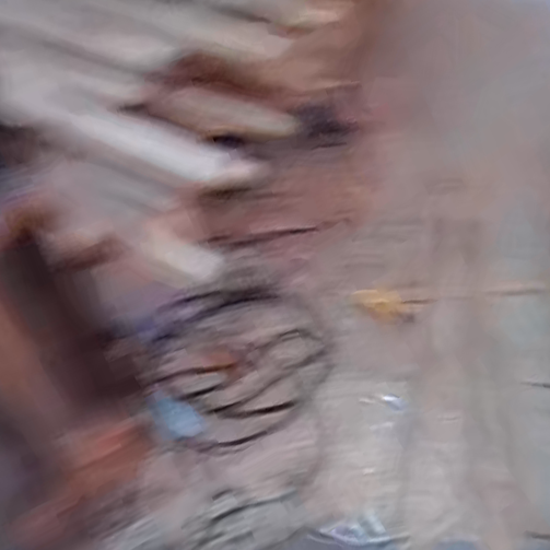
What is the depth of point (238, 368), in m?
1.440
